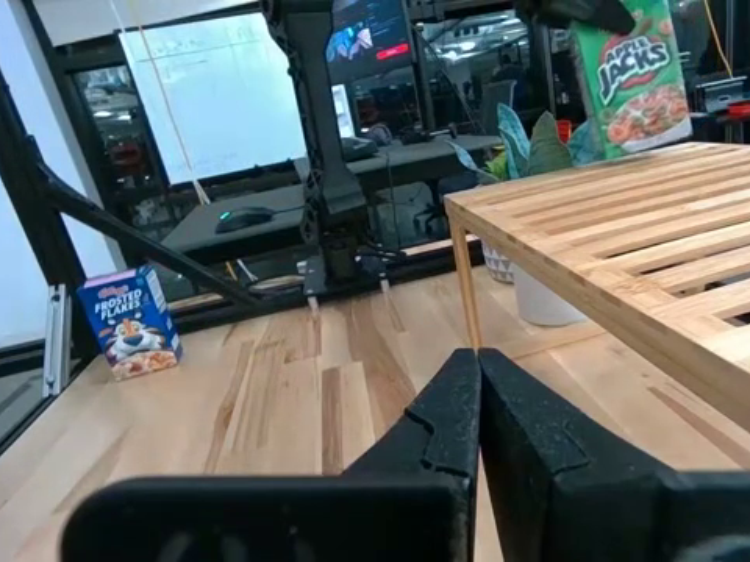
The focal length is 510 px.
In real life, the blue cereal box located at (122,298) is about 12.4 cm long.
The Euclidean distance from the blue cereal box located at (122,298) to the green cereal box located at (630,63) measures 58.5 cm.
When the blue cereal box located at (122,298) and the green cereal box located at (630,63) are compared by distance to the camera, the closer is the green cereal box.
